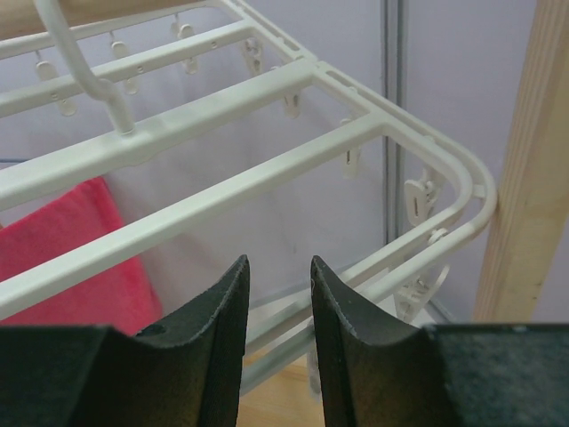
### What's the z-distance of the surface at x=337, y=328 from the camera? I need it in centimetres. Round it.
8 cm.

### Is the separation between the surface at x=259, y=118 and the camera under 100 cm?
Yes.

### Tell me how far it is between the surface at x=337, y=328 and the surface at x=141, y=109. I need it in centimetres. Round it.
51 cm.

### Say the depth of the surface at x=525, y=191. I need it in centimetres. Round it.
14 cm.

### Of the two, the surface at x=175, y=294 and the surface at x=141, y=109, which is closest to the camera?
The surface at x=141, y=109.

### Can you tell how far the surface at x=375, y=183 is from the camera? I need it in centimetres. Round it.
68 cm.

### For the log: distance between the surface at x=175, y=294 and the surface at x=375, y=183? I need it in centimetres. Round it.
44 cm.

